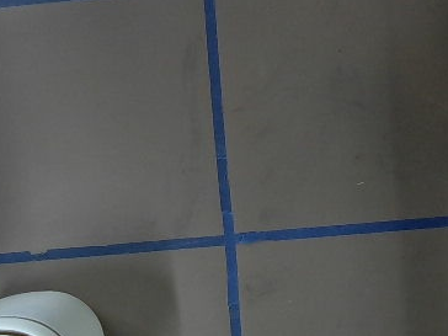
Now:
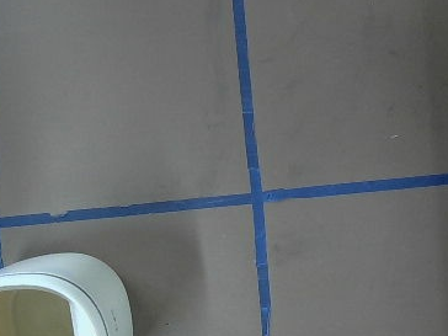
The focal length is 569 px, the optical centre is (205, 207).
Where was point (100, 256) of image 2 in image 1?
[78, 295]
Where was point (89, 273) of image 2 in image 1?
[66, 313]
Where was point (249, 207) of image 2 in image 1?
[221, 248]
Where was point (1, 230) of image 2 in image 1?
out of view
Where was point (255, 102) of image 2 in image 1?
[228, 149]
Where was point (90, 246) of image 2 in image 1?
[68, 285]
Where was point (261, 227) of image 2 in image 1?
[233, 267]
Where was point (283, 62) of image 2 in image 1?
[255, 111]
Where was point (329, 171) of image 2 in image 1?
[298, 215]
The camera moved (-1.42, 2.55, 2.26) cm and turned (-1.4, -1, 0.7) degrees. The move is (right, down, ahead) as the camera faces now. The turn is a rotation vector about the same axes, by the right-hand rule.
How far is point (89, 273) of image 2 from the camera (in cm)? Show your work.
Match in image 1: (66, 313)
Lens distortion: small
Corrected for the turn = (66, 313) rotated by (1.4, 1, -0.7) degrees = (78, 300)
Disparity in y = 300 - 273 = 27 px
Pixels from centre = 300 - 207 = 93 px
Depth = (focal length * move down - pixels from centre * move ahead) / disparity = (569 * 2.55 - 93 * 2.26) / 27 = (1450.95 - 210.18) / 27 = 1240.77 / 27 = 46.0 cm
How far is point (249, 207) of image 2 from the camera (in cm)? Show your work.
Match in image 1: (221, 248)
Lens distortion: small
Corrected for the turn = (221, 248) rotated by (1.4, 1, -0.7) degrees = (231, 234)
Disparity in y = 234 - 207 = 27 px
Pixels from centre = 234 - 207 = 27 px
Depth = (focal length * move down - pixels from centre * move ahead) / disparity = (569 * 2.55 - 27 * 2.26) / 27 = (1450.95 - 61.02) / 27 = 1389.93 / 27 = 51.5 cm
